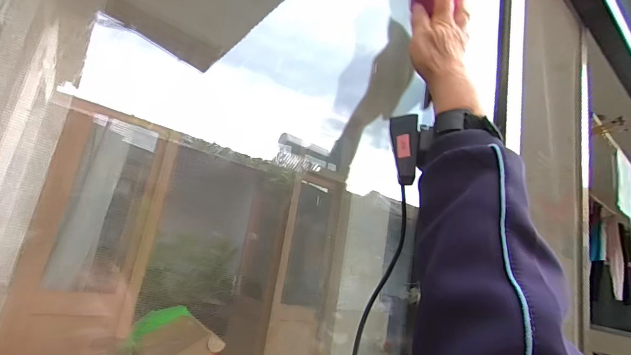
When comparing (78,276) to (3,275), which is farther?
(78,276)

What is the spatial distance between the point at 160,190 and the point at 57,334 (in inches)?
44.27

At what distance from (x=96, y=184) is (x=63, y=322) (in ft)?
3.00

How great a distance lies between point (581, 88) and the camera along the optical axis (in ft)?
3.89

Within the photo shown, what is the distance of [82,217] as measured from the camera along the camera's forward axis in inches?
92.53

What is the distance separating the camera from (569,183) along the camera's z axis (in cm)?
103.4

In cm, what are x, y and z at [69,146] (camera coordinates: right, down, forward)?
(-166.3, -20.6, 232.4)

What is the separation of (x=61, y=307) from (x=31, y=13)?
5.836ft

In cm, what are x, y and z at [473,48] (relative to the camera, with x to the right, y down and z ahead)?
(30.4, -24.8, 66.3)

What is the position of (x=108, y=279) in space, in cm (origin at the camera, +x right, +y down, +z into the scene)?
(-147.8, 72.5, 245.2)

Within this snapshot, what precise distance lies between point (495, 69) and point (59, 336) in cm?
281.4

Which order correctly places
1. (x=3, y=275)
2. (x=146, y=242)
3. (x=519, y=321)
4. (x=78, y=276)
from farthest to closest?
(x=146, y=242) > (x=78, y=276) > (x=3, y=275) > (x=519, y=321)

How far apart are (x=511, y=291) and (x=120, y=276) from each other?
282.6cm

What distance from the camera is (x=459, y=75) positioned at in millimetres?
344

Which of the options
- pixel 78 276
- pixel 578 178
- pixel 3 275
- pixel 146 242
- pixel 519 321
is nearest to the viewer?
pixel 519 321

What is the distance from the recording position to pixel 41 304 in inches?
85.03

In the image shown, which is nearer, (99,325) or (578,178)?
(578,178)

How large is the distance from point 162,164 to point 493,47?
2.58 metres

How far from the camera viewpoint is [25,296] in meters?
2.11

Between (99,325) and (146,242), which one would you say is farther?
(146,242)

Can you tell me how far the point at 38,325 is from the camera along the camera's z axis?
7.018 feet

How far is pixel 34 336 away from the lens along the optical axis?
2.13m

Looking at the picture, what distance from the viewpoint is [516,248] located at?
0.23m
